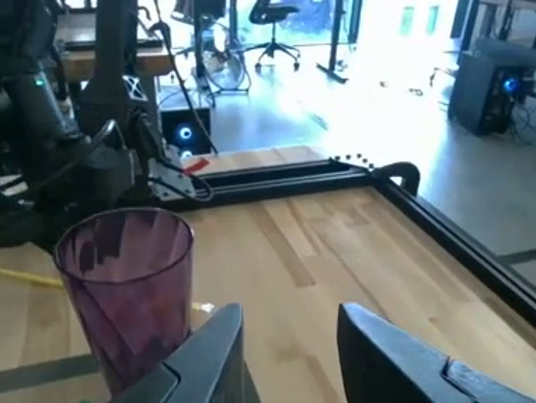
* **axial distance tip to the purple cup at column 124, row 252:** 8.7in
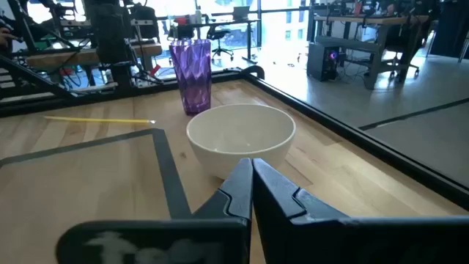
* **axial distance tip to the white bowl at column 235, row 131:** 10.6in
